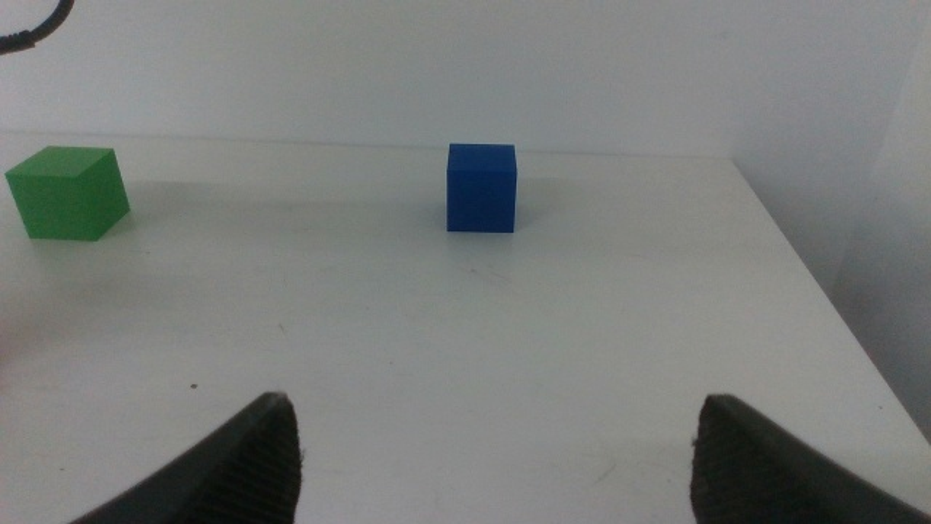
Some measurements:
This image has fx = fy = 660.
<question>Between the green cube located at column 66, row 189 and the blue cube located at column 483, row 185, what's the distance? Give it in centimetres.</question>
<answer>The distance of the green cube located at column 66, row 189 from the blue cube located at column 483, row 185 is about 28.9 centimetres.</answer>
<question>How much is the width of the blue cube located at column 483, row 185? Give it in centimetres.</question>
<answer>For the blue cube located at column 483, row 185, the width is 4.9 centimetres.</answer>
